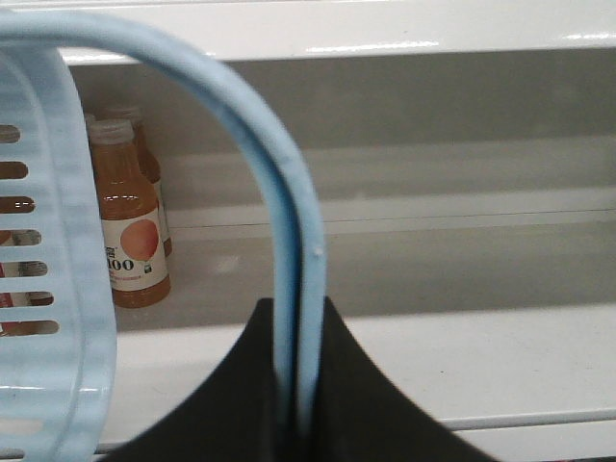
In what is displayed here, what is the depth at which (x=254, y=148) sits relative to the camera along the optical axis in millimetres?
86

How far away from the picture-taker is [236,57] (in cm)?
26.6

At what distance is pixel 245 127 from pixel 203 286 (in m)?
0.48

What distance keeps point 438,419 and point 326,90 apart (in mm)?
364

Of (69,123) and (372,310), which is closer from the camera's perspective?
(69,123)

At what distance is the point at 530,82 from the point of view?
0.58m

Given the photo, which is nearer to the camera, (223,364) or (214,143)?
(223,364)

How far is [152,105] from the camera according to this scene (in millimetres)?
511

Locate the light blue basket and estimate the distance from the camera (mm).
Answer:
(58, 290), 244 mm

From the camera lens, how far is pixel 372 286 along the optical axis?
0.53 meters

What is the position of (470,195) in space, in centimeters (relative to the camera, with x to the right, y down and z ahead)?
(23.1, -2.1, 64.1)

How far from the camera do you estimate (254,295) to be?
1.775ft

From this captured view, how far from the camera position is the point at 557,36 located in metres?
0.24

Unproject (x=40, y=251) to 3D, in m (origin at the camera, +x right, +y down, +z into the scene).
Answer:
(-0.126, 0.020, 0.237)

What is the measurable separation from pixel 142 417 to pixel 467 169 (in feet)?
1.56

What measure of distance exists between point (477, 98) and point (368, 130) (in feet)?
0.45

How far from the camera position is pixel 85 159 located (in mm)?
225

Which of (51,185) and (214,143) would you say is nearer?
(51,185)
